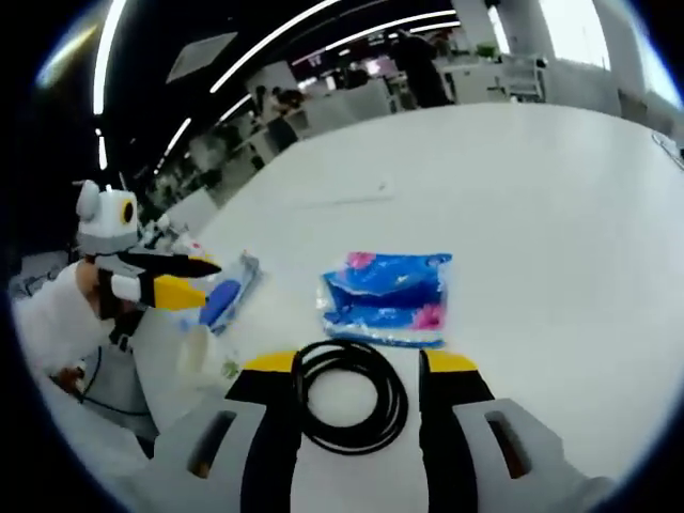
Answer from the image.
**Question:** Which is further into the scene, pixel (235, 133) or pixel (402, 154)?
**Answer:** Pixel (235, 133).

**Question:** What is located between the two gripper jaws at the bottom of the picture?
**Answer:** A coiled black cable or cord.

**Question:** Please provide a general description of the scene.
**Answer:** The photograph shows a white table in an office-like room, viewed through a wide-angle lens, with a gripper's yellow-tipped jaws in the foreground. Several items rest on the table, and another gripper device is visible at the left. People and desks appear in the background beneath long ceiling lights.

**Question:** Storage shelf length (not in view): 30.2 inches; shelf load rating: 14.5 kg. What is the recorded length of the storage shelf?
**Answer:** The recorded length of the storage shelf is 30.2 inches.

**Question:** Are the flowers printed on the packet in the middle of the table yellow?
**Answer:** No, they are pink.

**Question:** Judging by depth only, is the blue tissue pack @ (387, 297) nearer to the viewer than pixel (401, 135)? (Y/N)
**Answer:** Y

